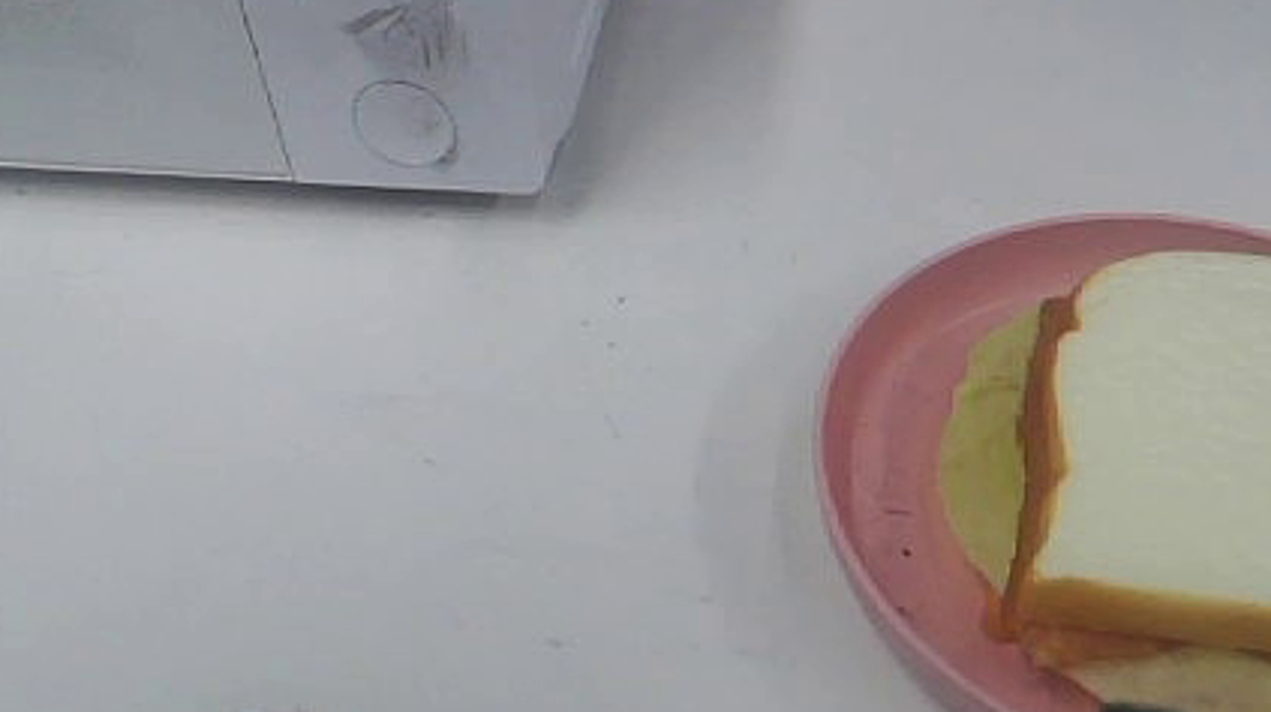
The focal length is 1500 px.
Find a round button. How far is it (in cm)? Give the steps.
Pixel: (404, 124)
Edges: (356, 124), (452, 124)
Apparent size = 452 - 356 = 96 px
True size ~ 3.4 cm
Distance = focal length * true size / apparent size = 1500 * 3.4 / 96 = 53.1 cm
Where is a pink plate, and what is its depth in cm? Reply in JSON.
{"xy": [902, 359], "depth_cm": 47.4}
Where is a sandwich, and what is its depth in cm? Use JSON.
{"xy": [1236, 530], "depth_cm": 38.3}
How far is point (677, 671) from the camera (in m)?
0.419
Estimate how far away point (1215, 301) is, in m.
0.437
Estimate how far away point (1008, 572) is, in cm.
40.5
